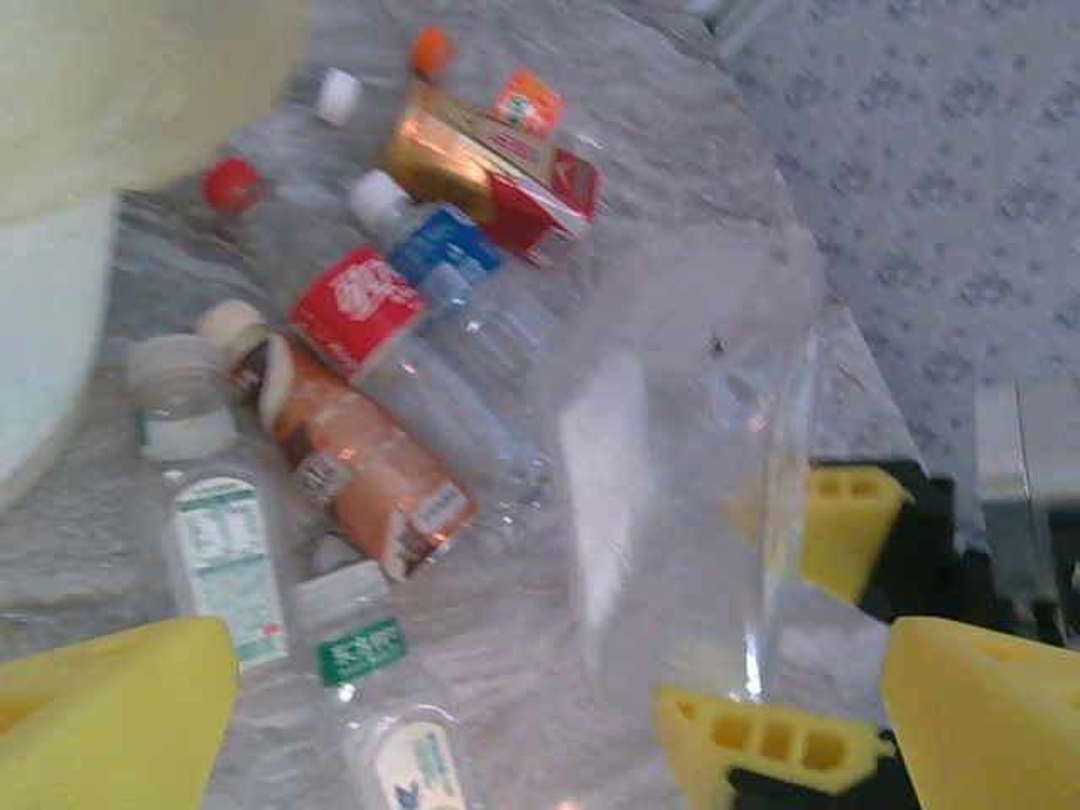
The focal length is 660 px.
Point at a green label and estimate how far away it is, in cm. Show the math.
Pixel: (358, 653)
Edges: (320, 668), (402, 636)
Span in pixels = √((402 - 320)² + (668 - 636)²) = 88 px
True span ≈ 3.7 cm
Depth = focal length × true span / span in pixels = 660 × 3.7 / 88 = 27.8 cm
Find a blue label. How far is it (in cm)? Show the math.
Pixel: (444, 257)
Edges: (418, 228), (475, 290)
Span in pixels = √((475 - 418)² + (290 - 228)²) = 84 px
True span ≈ 4.7 cm
Depth = focal length × true span / span in pixels = 660 × 4.7 / 84 = 36.9 cm
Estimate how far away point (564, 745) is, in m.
0.37
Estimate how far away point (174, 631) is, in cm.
8.3
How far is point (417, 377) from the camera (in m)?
0.35
